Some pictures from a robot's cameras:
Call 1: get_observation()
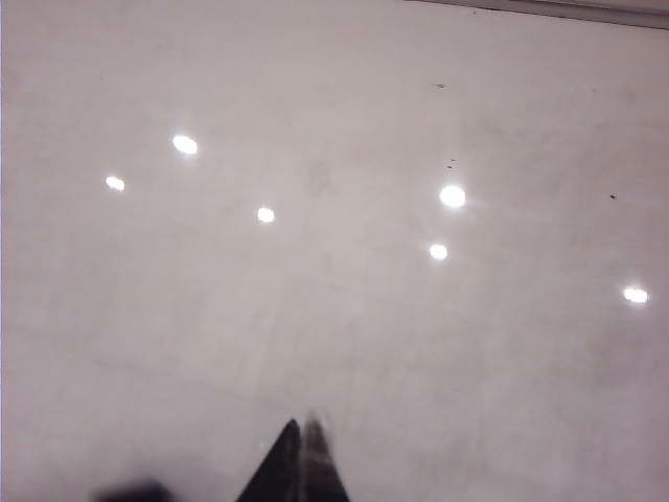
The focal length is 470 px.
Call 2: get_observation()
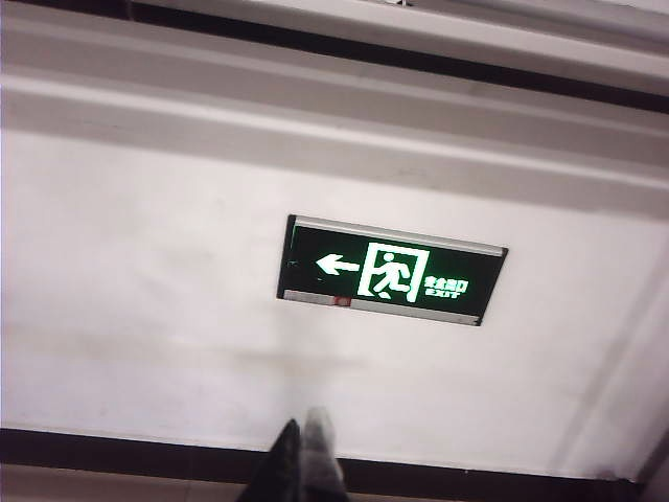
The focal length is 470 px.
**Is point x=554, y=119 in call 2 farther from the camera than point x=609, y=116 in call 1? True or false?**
True

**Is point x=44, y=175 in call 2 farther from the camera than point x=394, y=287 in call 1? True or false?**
True

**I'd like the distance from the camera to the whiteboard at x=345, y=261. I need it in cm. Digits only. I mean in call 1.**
39.7

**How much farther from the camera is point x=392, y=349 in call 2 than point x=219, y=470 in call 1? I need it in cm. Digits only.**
55.3

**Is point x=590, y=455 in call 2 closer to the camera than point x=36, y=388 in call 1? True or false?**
False

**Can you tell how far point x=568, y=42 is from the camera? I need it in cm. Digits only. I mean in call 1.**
41.4

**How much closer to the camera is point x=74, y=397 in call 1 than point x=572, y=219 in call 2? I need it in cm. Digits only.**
40.5

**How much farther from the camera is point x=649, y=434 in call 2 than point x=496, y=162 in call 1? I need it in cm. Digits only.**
66.9

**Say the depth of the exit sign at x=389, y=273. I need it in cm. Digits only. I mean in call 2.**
83.7

